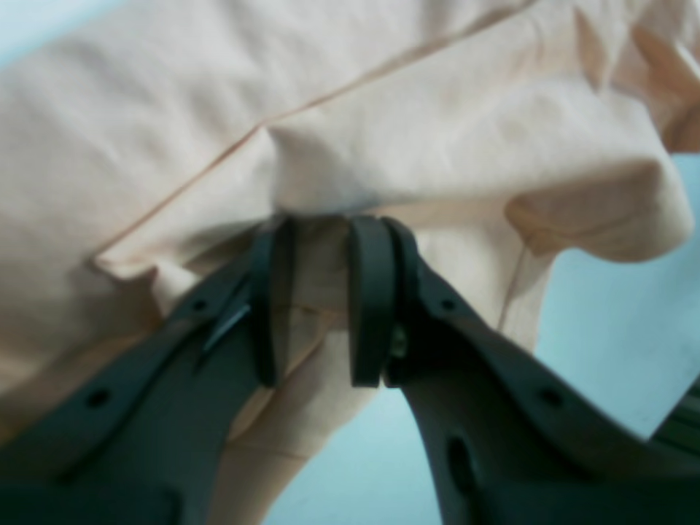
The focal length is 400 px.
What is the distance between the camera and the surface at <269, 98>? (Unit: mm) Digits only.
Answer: 104
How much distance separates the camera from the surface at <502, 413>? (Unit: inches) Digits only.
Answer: 2.5
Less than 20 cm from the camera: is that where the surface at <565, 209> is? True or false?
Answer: True
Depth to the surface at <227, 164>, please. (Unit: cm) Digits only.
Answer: 10.1
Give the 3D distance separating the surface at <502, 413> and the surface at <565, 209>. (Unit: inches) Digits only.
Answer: 3.9
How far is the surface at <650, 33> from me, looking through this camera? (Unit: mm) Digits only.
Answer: 148
